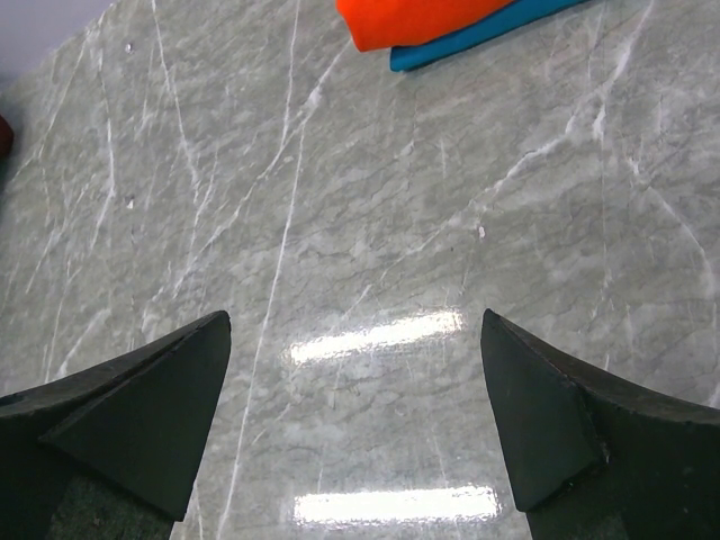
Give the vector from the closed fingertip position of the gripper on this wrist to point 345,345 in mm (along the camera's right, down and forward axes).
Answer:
(-11, 36, 160)

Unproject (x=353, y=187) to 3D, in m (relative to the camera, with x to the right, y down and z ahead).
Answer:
(-0.011, -0.060, 0.330)

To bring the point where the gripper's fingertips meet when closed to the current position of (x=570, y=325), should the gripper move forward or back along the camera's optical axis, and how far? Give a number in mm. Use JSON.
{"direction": "forward", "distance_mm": 97}

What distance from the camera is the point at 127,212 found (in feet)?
1.490

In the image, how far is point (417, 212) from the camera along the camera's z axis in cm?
30.2

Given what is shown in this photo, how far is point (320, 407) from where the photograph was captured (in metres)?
0.310

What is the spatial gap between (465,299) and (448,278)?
18mm

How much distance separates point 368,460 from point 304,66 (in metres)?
0.314

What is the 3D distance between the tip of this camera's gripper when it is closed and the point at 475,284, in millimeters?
145

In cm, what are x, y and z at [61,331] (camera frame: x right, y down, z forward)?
(-33.2, 6.8, 47.2)

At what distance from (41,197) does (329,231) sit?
43.7 centimetres

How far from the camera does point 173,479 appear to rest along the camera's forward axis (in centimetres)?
10.6

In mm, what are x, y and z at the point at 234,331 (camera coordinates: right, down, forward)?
(-109, 51, 359)

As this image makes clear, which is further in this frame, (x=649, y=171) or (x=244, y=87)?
(x=244, y=87)

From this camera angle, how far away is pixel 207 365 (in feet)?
0.420

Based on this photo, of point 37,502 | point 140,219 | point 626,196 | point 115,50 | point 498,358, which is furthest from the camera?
point 115,50

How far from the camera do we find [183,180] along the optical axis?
0.422 metres

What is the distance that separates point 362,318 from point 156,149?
11.88 inches

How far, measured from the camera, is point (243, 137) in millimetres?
394

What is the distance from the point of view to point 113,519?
0.273 feet

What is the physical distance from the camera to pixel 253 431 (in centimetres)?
33.3

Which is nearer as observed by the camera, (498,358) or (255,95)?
(498,358)

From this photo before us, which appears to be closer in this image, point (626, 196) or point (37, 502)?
point (37, 502)

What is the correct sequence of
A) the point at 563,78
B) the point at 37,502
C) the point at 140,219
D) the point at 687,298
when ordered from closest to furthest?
the point at 37,502 < the point at 687,298 < the point at 563,78 < the point at 140,219

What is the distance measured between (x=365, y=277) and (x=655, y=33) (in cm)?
22.8

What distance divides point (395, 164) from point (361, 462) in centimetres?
20.5

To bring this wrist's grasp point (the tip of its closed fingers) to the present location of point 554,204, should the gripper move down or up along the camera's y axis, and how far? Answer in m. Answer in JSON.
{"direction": "up", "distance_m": 0.057}
